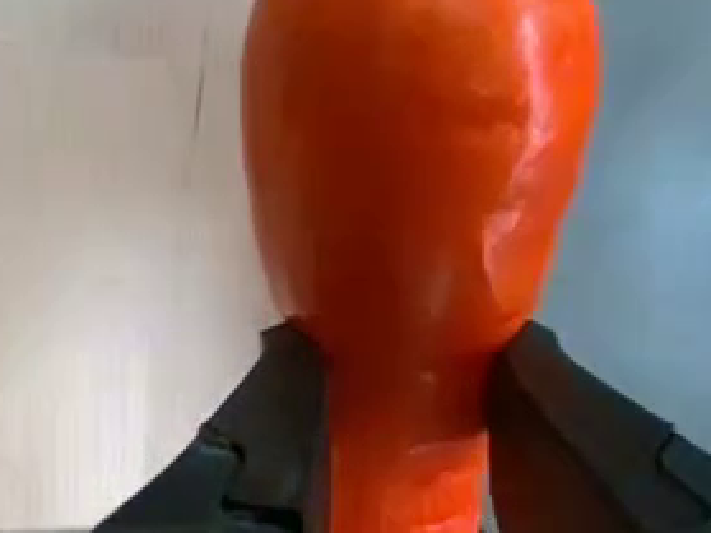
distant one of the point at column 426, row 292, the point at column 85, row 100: The point at column 85, row 100
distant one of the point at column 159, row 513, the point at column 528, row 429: The point at column 528, row 429
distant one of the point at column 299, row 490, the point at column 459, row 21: The point at column 459, row 21
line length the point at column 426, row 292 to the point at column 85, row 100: 0.109 meters
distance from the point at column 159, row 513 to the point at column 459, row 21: 0.057 meters
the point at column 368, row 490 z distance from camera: 0.102 meters
